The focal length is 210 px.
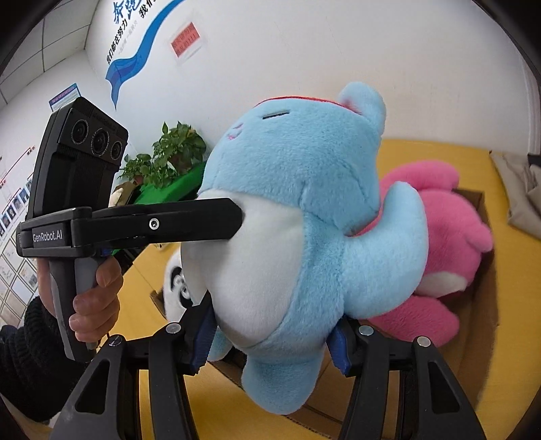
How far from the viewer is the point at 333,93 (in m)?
0.581

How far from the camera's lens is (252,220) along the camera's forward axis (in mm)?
89

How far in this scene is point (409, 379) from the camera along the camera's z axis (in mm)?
48

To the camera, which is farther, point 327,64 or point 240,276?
point 327,64

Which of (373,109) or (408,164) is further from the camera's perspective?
(408,164)

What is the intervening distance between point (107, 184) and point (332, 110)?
151mm

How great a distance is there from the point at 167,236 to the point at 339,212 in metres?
0.076

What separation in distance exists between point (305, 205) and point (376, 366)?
67mm

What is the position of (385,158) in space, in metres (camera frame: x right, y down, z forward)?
(0.330, -0.203, 0.486)

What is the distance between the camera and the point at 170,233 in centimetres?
8.4

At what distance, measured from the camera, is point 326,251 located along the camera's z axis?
0.280 ft

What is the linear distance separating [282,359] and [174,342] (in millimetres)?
51

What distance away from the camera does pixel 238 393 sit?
0.209 metres

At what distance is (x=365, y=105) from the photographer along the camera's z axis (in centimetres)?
8.9

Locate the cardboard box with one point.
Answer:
(486, 304)

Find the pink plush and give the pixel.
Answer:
(449,257)

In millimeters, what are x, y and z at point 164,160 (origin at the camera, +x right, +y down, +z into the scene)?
(-599, -416, 1054)

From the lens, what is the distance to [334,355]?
0.250 ft

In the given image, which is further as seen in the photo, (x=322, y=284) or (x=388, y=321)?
(x=388, y=321)
